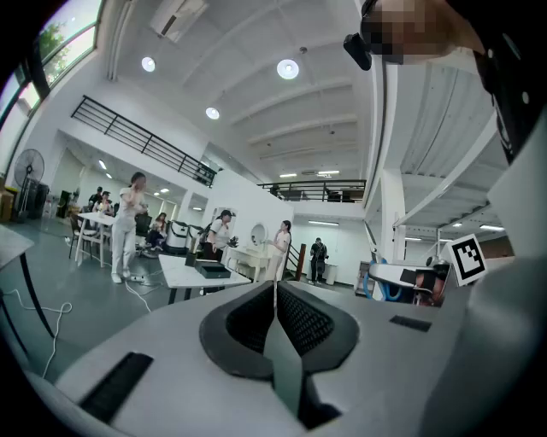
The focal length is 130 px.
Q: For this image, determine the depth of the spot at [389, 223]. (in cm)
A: 132.1 centimeters
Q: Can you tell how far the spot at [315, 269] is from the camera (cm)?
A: 403.7 centimeters
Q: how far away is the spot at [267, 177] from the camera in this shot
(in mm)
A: 8594 millimeters
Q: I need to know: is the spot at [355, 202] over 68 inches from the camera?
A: yes
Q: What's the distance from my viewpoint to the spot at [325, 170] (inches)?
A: 290.1 inches
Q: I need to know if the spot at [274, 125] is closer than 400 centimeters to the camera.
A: no
